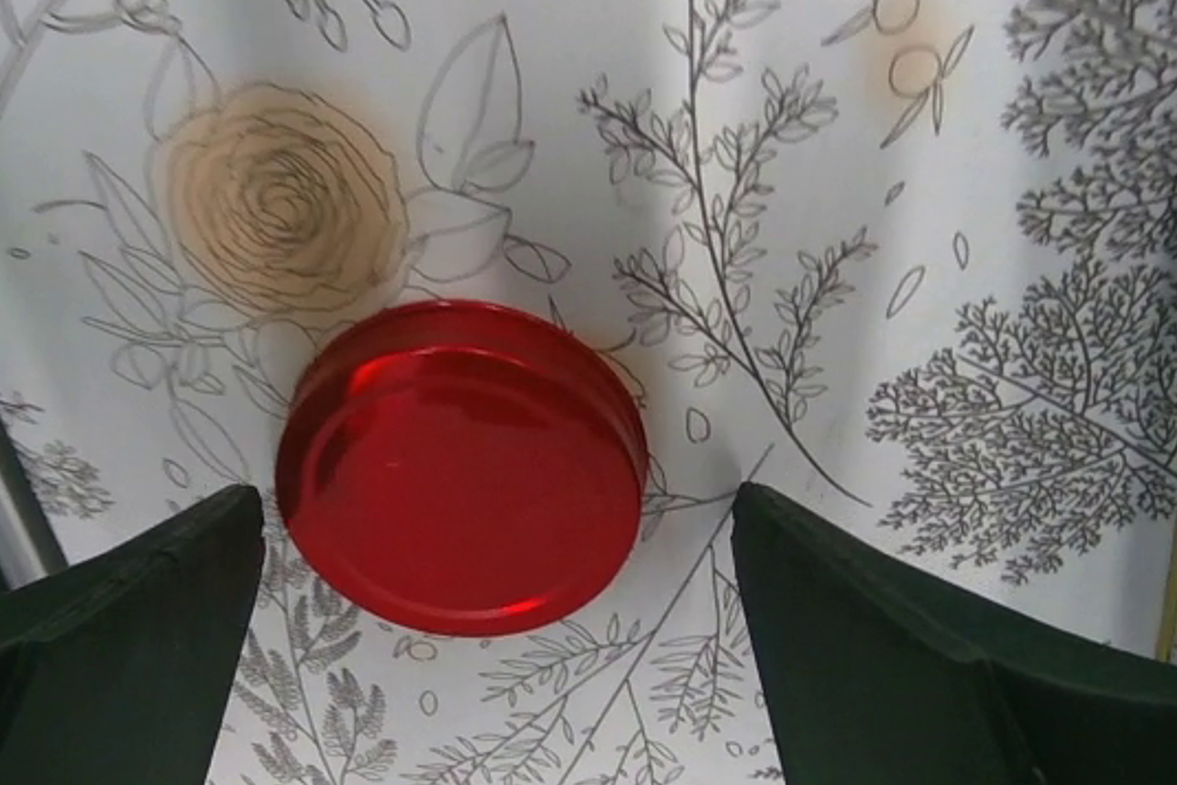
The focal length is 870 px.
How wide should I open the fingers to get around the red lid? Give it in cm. Around 6.0 cm, I'd say.
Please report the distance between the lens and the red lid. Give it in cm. About 14.1 cm.
